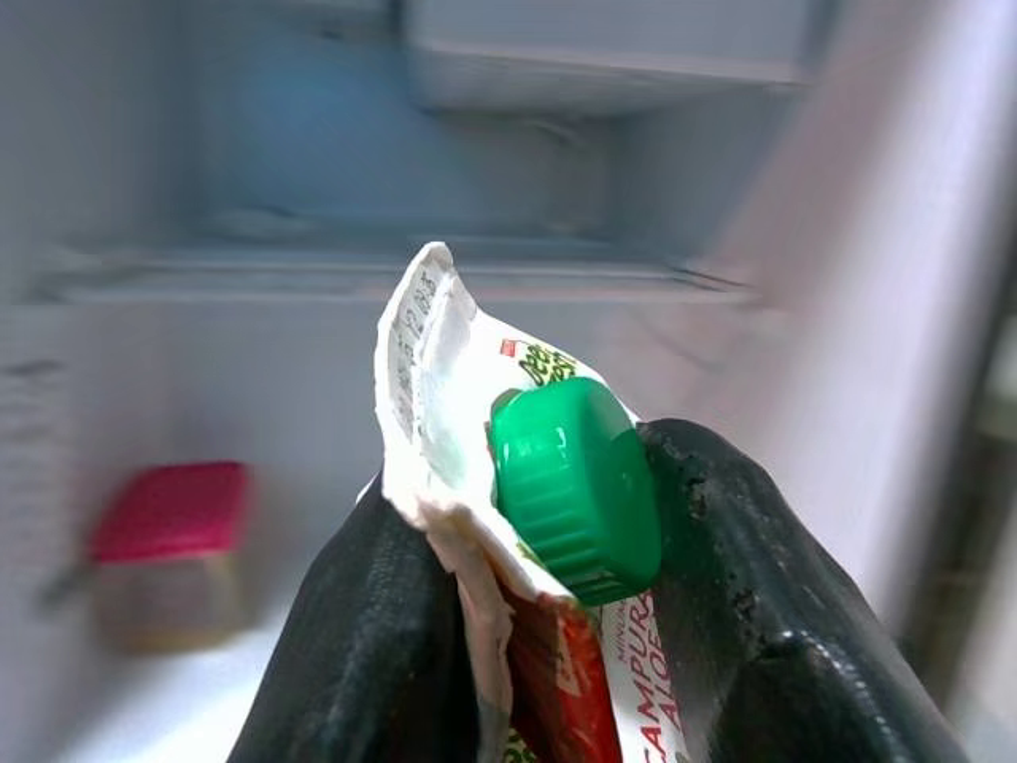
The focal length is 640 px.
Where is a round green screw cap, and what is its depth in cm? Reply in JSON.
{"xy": [569, 460], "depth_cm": 7.1}
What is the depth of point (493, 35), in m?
0.259
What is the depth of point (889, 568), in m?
0.235
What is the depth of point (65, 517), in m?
0.312
